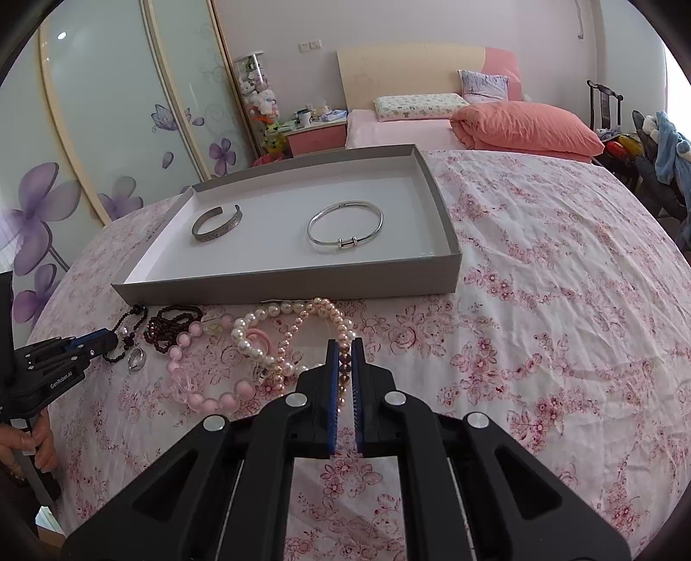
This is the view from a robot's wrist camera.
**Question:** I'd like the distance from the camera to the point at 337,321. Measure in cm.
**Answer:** 15.0cm

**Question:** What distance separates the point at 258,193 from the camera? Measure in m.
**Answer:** 0.324m

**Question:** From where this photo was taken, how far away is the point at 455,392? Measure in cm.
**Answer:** 12.4cm

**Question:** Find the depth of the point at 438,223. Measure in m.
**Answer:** 0.199m

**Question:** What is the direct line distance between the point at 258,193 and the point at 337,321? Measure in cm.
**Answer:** 24.6cm

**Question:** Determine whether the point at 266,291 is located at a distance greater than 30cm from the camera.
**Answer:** no

